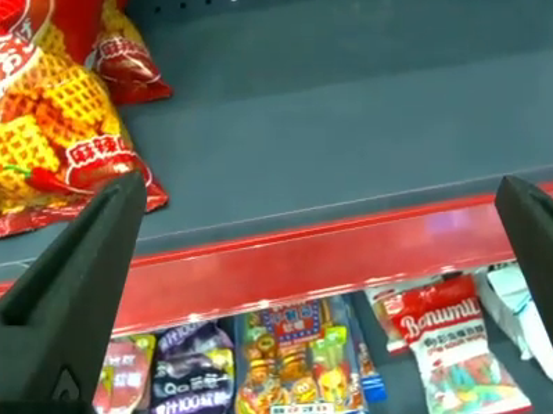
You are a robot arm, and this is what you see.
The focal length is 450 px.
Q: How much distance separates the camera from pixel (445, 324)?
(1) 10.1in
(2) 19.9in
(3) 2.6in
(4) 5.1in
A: (2)
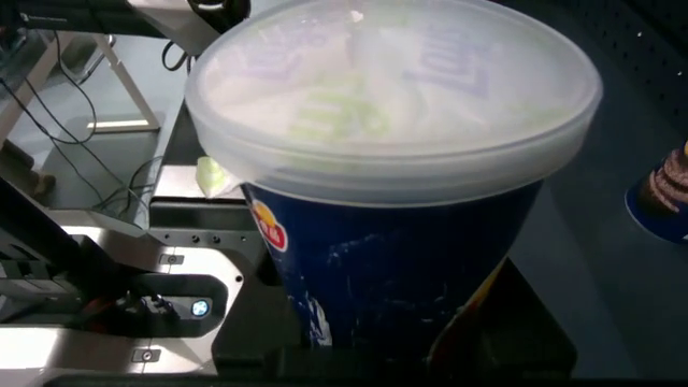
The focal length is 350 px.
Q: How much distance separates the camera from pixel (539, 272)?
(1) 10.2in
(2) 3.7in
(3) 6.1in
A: (1)
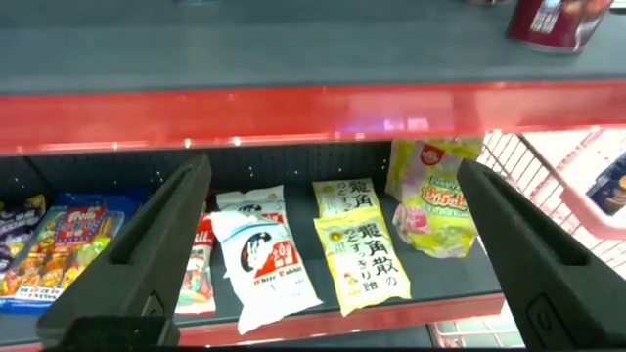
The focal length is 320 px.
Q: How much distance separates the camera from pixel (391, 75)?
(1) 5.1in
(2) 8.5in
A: (2)
